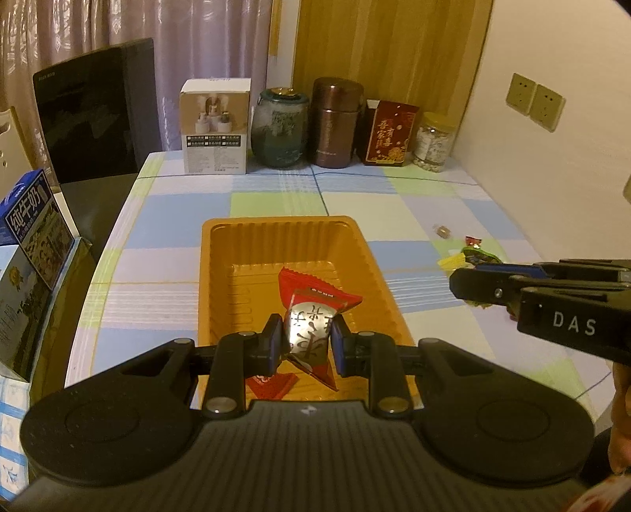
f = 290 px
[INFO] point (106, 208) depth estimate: 77.6 centimetres
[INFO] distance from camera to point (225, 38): 107.9 centimetres
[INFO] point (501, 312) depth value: 39.3 centimetres
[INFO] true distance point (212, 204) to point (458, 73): 71.2 centimetres
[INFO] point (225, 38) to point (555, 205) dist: 142.0 centimetres
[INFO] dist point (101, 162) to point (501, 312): 101.3 centimetres
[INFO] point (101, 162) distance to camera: 67.1 centimetres
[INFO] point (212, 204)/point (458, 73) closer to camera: Point (212, 204)
